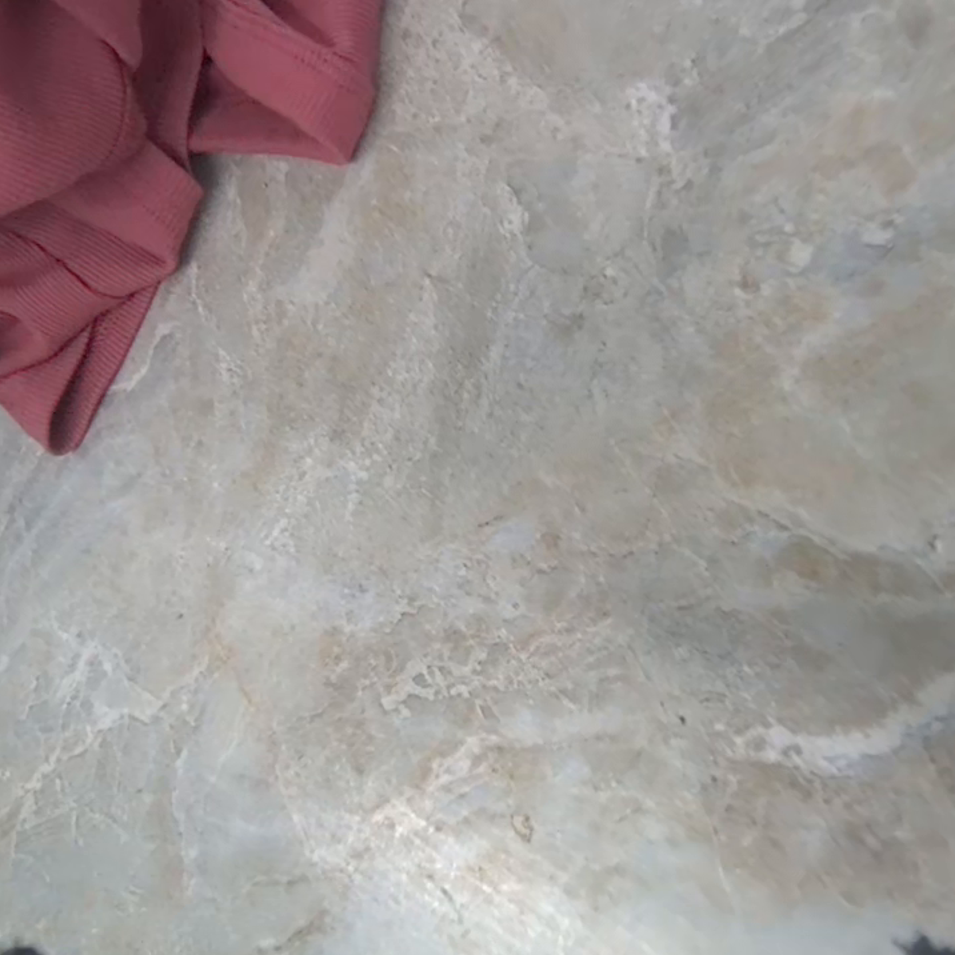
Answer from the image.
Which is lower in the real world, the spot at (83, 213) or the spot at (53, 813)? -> the spot at (53, 813)
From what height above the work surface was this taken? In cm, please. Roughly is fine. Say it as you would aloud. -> twenty-one centimetres
